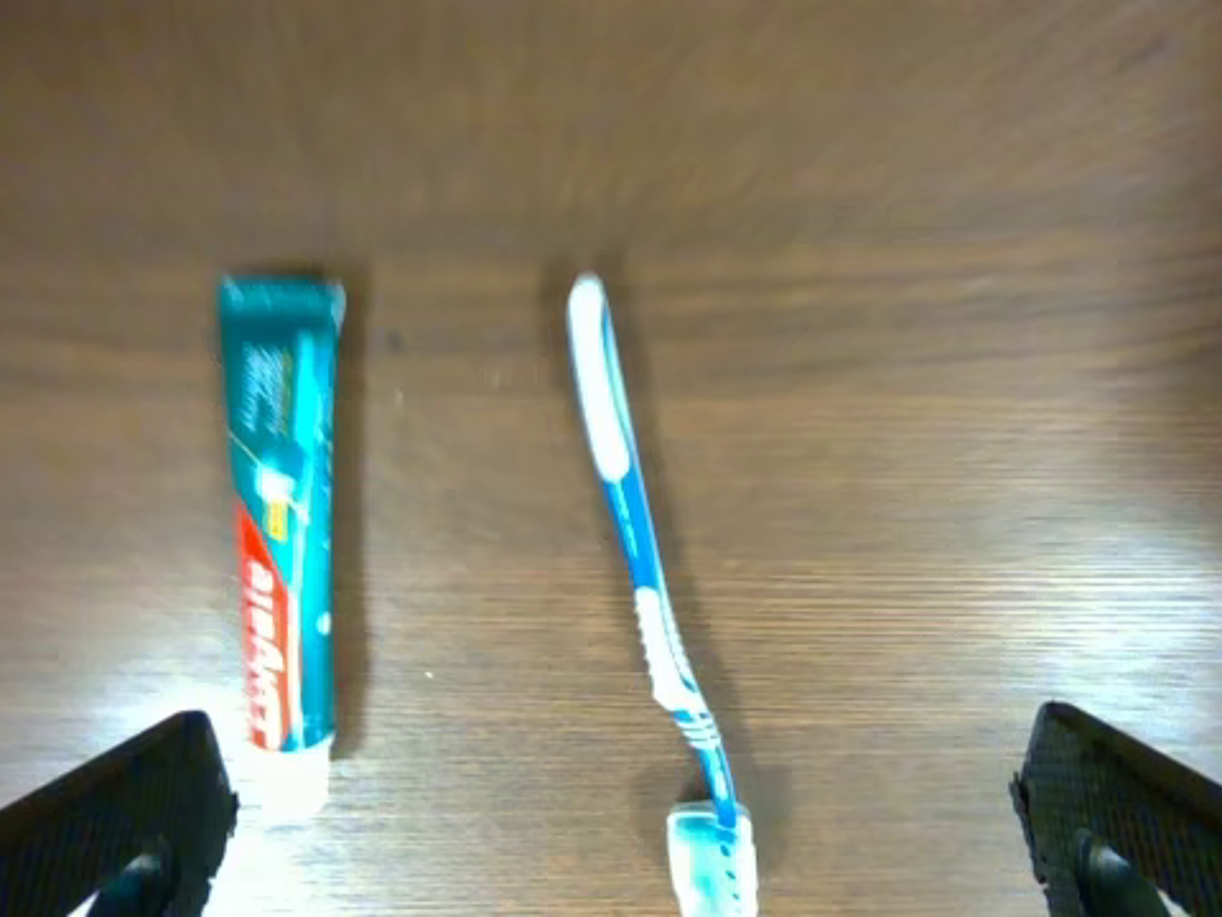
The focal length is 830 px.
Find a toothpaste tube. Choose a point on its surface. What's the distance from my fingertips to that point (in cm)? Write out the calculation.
Where the fingertips would meet: pixel (622, 753), depth ≈ 9.5 cm
Toothpaste tube: pixel (281, 314), depth ≈ 20.1 cm
Forward = object depth − fingertip depth = 20.1 − 9.5 = 10.6 cm
Right of the fingertips ≈ -8.4 cm
Down from the fingertips ≈ -6.9 cm
Distance = √(forward² + right² + down²) = √(10.6² + (-8.4)² + (-6.9)²) = 15.2 cm
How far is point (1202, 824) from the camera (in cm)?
6.7
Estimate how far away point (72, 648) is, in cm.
23.8
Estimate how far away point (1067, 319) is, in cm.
20.3
